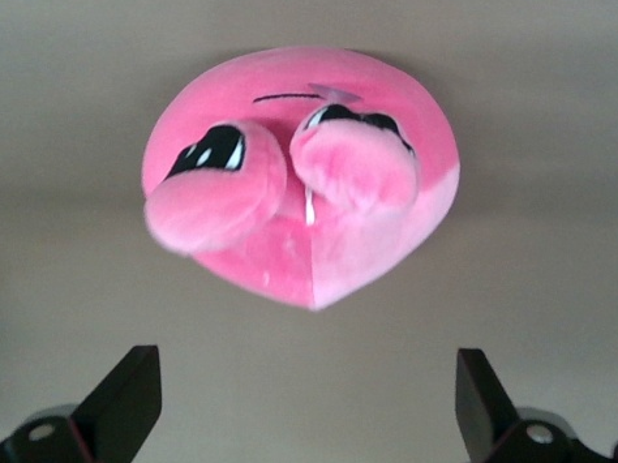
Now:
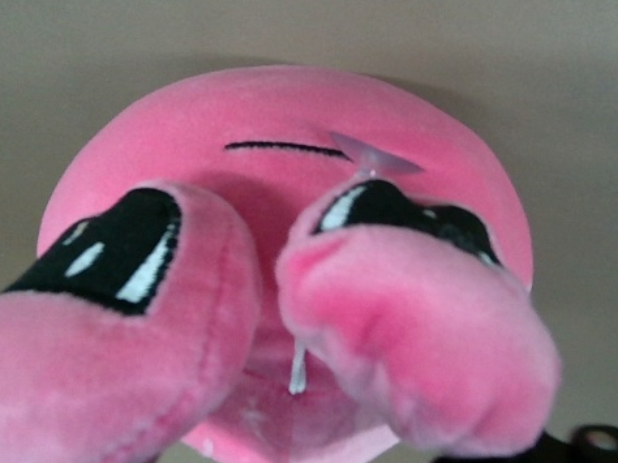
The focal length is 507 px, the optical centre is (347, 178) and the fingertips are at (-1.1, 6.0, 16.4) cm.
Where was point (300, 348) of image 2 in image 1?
[308, 194]
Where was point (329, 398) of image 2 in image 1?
[328, 226]
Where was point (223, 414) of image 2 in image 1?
[272, 251]
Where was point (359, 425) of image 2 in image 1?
[347, 242]
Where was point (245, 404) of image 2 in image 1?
[284, 239]
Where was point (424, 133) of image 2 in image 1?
[367, 79]
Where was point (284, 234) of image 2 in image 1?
[292, 138]
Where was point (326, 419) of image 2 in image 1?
[329, 240]
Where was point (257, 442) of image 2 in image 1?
[294, 262]
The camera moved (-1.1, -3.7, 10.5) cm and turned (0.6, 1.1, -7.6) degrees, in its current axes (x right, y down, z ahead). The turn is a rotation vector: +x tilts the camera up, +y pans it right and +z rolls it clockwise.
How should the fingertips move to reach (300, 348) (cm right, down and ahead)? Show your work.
In image 1: (308, 194)
Lens distortion: small
Corrected for the turn = (308, 194) rotated by (-0.6, -1.1, 7.6) degrees = (296, 193)
Shift in y = 193 - 348 = -155 px
Pixels from centre = 193 - 178 = 15 px
Depth = (focal length · move down - pixels from centre · move ahead) / shift = (507 · (-3.7) - 15 · 10.5) / (-155) = (-1875.9 - 157.5) / (-155) = -2033.4 / (-155) = 13.1 cm
Right of the camera = (x - centre x) · depth / focal length = (300 - 347) · 13.1 / 507 = -1.2 cm
Down from the camera = (y - centre y) · depth / focal length = (348 - 178) · 13.1 / 507 = 4.4 cm
Offset = (right, down, depth) - fingertips = (-1.2, 4.4, 13.1) - (-1.1, 6.0, 16.4) = (-0.1, -1.6, -3.3) cm
Would closing now pinch that exact spot? no
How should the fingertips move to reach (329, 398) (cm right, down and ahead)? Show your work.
In image 1: (328, 226)
Lens distortion: small
Corrected for the turn = (328, 226) rotated by (-0.6, -1.1, 7.6) degrees = (312, 228)
Shift in y = 228 - 398 = -170 px
Pixels from centre = 228 - 178 = 50 px
Depth = (focal length · move down - pixels from centre · move ahead) / shift = (507 · (-3.7) - 50 · 10.5) / (-170) = (-1875.9 - 525) / (-170) = -2400.9 / (-170) = 14.1 cm
Right of the camera = (x - centre x) · depth / focal length = (329 - 347) · 14.1 / 507 = -0.5 cm
Down from the camera = (y - centre y) · depth / focal length = (398 - 178) · 14.1 / 507 = 6.1 cm
Offset = (right, down, depth) - fingertips = (-0.5, 6.1, 14.1) - (-1.1, 6.0, 16.4) = (0.6, 0.1, -2.3) cm
Would closing now pinch that exact spot? yes
